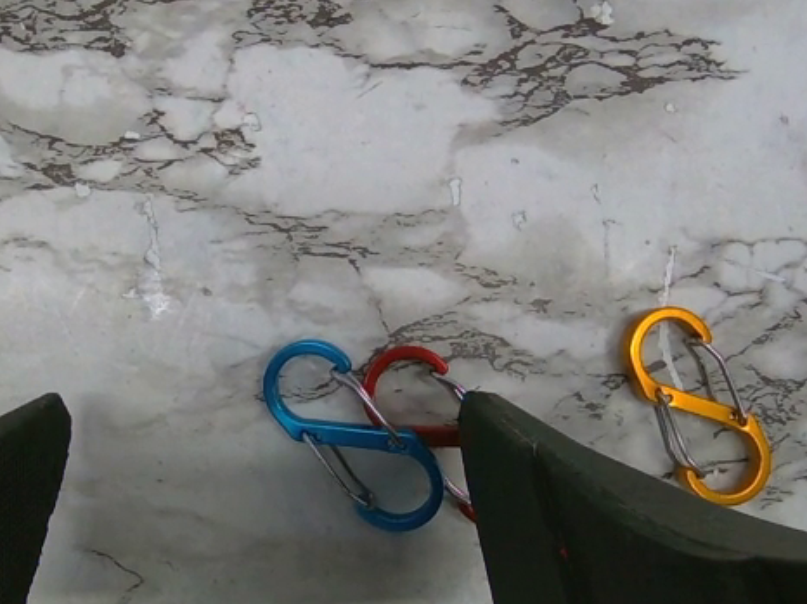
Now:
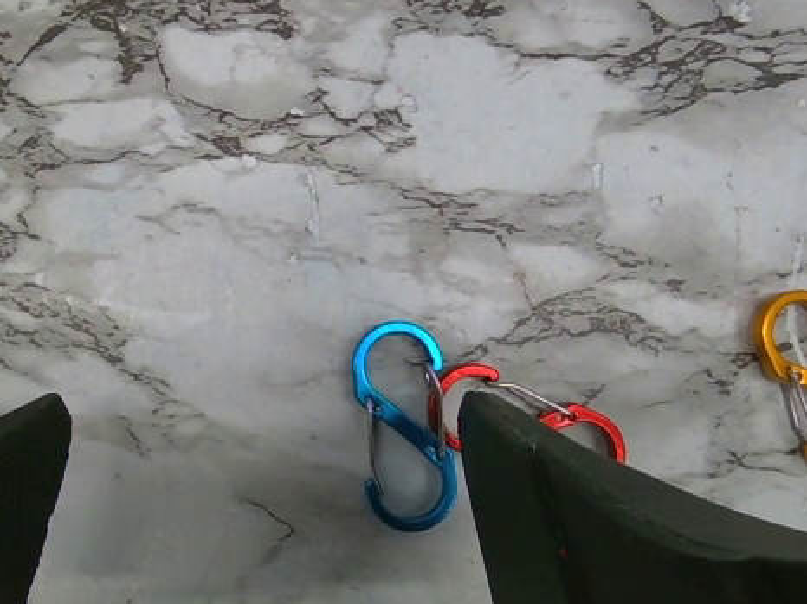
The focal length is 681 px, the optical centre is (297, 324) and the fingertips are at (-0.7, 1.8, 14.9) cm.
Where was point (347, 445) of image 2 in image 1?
[195, 488]
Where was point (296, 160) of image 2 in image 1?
[133, 186]
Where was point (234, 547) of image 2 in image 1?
[79, 600]
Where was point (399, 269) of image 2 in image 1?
[245, 299]
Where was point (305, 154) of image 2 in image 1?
[142, 180]
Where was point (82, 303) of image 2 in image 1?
out of view
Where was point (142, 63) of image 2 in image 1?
out of view
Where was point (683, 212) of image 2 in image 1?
[547, 227]
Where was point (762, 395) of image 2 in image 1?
[636, 417]
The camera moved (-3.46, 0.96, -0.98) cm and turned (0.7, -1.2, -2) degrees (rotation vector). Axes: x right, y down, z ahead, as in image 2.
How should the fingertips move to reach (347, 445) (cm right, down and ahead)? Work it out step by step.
Match in image 1: (195, 488)
Lens distortion: small
Corrected for the turn = (195, 488) rotated by (-0.7, 1.2, 2) degrees = (203, 493)
Shift in x = 203 - 347 = -144 px
Pixels from centre = 203 - 297 = -94 px
Depth = (focal length * move right - pixels from centre * move ahead) / shift = (681 * (-3.46) - (-94) * (-0.98)) / (-144) = (-2356.26 - 92.12) / (-144) = -2448.38 / (-144) = 17.0 cm
Right of the camera = (x - centre x) * depth / focal length = (347 - 297) * 17.0 / 681 = 1.2 cm
Down from the camera = (y - centre y) * depth / focal length = (445 - 324) * 17.0 / 681 = 3.0 cm
From the fingertips = (right, down, depth) - fingertips = (1.2, 3.0, 17.0) - (-0.7, 1.8, 14.9) = (1.9, 1.2, 2.1) cm
Between the fingers? no
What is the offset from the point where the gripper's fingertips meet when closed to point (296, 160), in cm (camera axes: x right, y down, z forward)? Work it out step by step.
Match in image 1: (133, 186)
Lens distortion: small
Corrected for the turn = (133, 186) rotated by (-0.7, 1.2, 2) degrees = (153, 190)
Shift in x = 153 - 296 = -143 px
Pixels from centre = 153 - 297 = -144 px
Depth = (focal length * move right - pixels from centre * move ahead) / shift = (681 * (-3.46) - (-144) * (-0.98)) / (-143) = (-2356.26 - 141.12) / (-143) = -2497.38 / (-143) = 17.5 cm
Right of the camera = (x - centre x) * depth / focal length = (296 - 297) * 17.5 / 681 = 0.0 cm
Down from the camera = (y - centre y) * depth / focal length = (160 - 324) * 17.5 / 681 = -4.2 cm
From the fingertips = (right, down, depth) - fingertips = (0.0, -4.2, 17.5) - (-0.7, 1.8, 14.9) = (0.7, -6.0, 2.6) cm
Between the fingers? no
